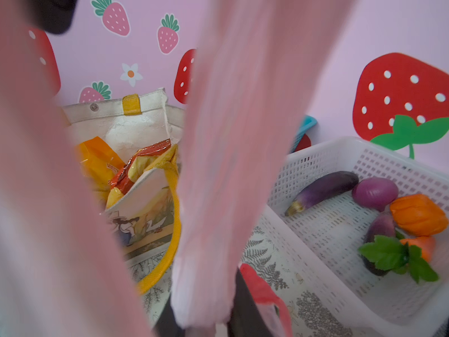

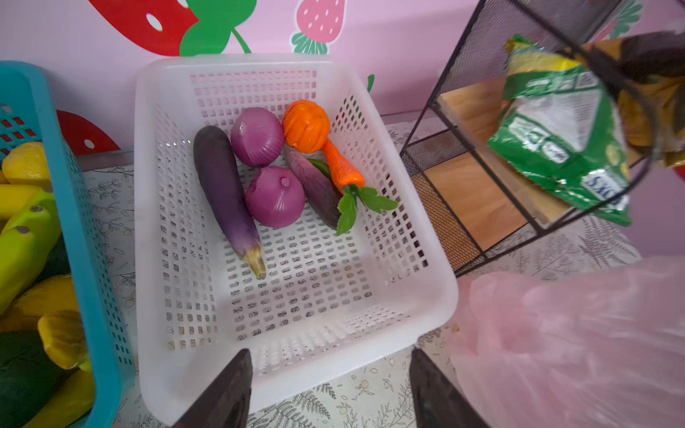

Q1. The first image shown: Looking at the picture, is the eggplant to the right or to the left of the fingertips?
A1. right

